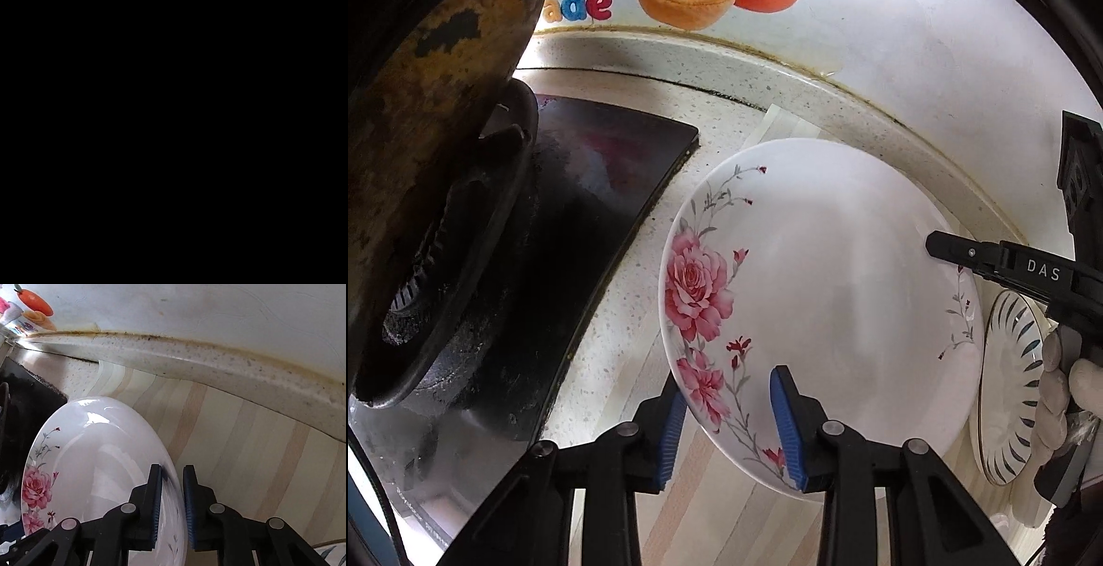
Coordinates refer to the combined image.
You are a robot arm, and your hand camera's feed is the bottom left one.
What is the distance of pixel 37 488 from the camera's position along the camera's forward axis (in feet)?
0.549

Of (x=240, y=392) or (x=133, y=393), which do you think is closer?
(x=240, y=392)

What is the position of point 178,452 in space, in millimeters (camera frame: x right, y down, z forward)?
(4, 20, 145)

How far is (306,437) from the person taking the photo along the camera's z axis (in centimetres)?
11.0

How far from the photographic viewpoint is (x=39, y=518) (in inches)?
6.26

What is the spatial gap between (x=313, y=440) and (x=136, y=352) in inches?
5.68

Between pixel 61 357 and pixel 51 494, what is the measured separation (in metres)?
0.212

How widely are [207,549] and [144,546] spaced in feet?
0.081

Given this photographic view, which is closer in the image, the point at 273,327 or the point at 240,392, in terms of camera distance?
the point at 273,327

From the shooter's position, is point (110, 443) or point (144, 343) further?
point (110, 443)

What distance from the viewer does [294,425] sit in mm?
115

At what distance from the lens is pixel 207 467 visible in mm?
134

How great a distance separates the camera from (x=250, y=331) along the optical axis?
0.252ft

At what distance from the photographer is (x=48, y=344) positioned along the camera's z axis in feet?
0.789

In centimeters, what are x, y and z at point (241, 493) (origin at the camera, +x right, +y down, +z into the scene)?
(4.6, 4.6, 12.0)

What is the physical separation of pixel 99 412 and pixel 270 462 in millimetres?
140

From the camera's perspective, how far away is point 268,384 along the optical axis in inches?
3.83
